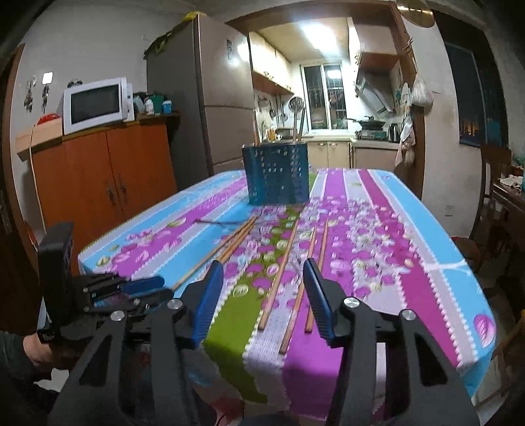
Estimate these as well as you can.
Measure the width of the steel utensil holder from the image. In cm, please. Approx. 14.1 centimeters
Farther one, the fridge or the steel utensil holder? The fridge
